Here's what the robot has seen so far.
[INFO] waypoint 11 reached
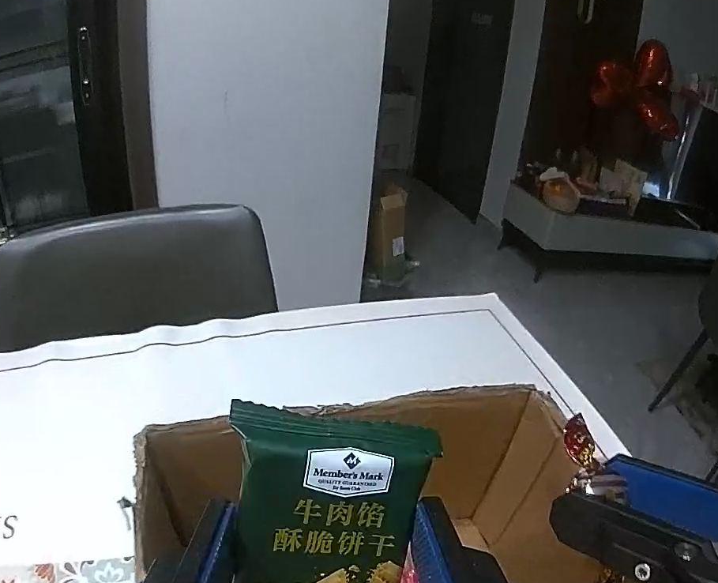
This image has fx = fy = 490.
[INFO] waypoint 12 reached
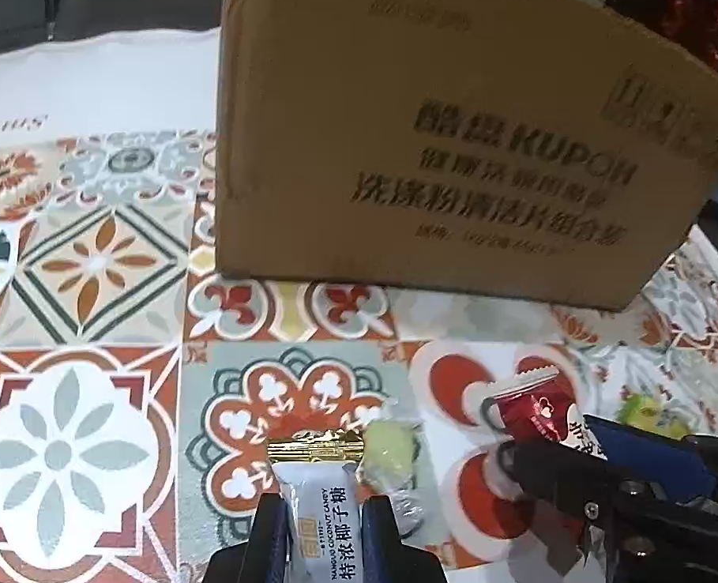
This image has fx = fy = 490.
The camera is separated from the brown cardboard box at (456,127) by 16.8 centimetres.
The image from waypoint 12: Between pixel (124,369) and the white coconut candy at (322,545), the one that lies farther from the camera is pixel (124,369).
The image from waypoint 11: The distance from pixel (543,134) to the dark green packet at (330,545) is 259.6 centimetres.
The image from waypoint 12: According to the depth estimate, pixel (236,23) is 13.2 centimetres from the camera.
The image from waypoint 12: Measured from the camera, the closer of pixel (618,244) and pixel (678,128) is pixel (678,128).
